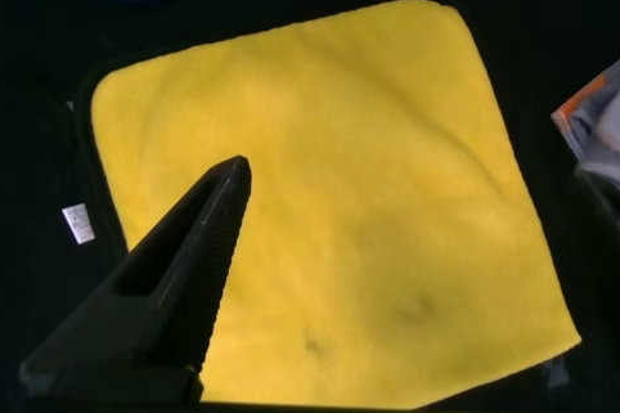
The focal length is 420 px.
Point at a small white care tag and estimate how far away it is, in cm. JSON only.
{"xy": [77, 220], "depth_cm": 26.5}
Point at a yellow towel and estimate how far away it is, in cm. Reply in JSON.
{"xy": [337, 209], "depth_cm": 27.7}
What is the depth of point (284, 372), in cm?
26.8
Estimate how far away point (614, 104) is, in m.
0.27
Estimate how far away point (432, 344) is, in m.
0.28
